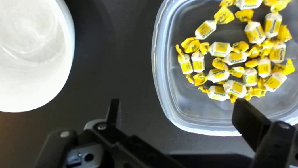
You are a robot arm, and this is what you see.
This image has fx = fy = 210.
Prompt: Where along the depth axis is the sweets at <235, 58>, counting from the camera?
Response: The camera is 0.25 m from the sweets at <235, 58>.

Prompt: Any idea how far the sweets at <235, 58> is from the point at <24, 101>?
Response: approx 0.26 m

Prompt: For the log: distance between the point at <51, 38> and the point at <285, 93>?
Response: My estimate is 0.30 m.

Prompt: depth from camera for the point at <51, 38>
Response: The camera is 0.26 m from the point at <51, 38>.

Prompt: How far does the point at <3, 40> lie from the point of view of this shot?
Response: Close to 0.26 m.

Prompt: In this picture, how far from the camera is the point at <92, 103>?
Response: I'd estimate 0.31 m.

